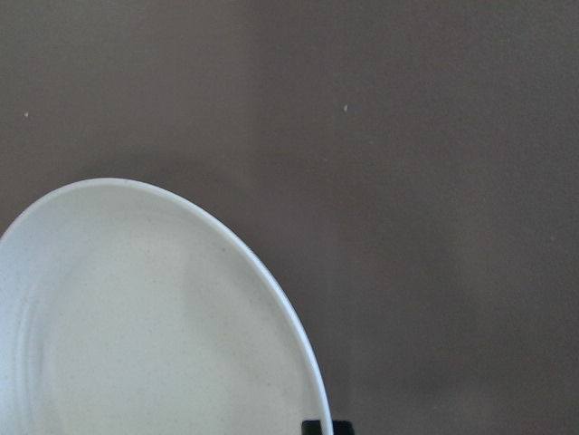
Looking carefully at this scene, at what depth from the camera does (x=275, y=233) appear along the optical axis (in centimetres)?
18.1

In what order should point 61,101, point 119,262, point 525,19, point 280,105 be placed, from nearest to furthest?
point 525,19 → point 280,105 → point 119,262 → point 61,101

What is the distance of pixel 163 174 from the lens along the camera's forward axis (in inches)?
7.99

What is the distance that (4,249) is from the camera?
213mm

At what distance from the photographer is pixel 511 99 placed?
0.15 metres

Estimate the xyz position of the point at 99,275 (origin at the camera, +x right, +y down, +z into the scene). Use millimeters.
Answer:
(-96, 30, 211)

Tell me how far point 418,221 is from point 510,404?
73mm

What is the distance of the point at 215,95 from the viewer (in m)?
0.19

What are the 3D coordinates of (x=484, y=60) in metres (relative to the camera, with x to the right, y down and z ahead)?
(0.069, -0.055, 0.149)

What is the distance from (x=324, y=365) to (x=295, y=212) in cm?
6.5

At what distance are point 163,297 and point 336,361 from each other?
0.278 ft

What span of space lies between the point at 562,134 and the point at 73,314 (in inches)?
9.25

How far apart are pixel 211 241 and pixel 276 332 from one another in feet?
0.15

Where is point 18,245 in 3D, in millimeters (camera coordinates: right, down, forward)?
(-138, 15, 212)

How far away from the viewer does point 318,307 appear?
17.5 cm

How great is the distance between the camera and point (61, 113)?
22.6cm

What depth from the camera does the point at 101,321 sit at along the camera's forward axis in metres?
0.21

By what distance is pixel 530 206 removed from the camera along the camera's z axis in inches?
5.71

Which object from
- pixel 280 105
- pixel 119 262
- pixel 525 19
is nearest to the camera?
pixel 525 19

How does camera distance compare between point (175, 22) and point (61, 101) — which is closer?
point (175, 22)

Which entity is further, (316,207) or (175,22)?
(175,22)

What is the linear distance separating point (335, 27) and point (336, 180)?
0.06 metres
